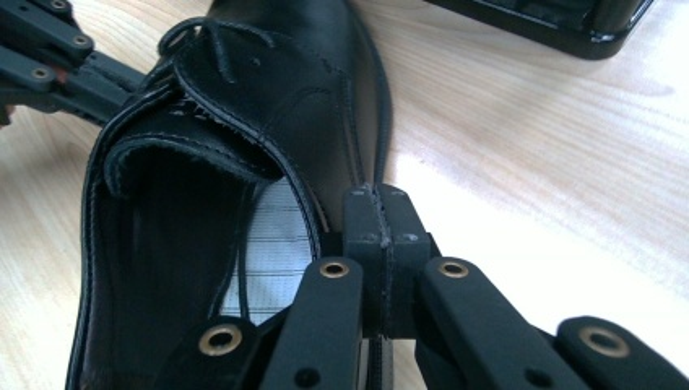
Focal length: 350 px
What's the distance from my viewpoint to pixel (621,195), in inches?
Looks like 6.0in.
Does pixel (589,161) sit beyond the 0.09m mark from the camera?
yes
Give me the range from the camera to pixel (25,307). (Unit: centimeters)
Somewhere near 21.4cm.
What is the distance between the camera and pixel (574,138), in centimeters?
Roughly 16.8cm.
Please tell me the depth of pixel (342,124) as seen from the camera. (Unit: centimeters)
I'd say 15.6cm.
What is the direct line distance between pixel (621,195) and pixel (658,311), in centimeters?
Close to 4.8cm.
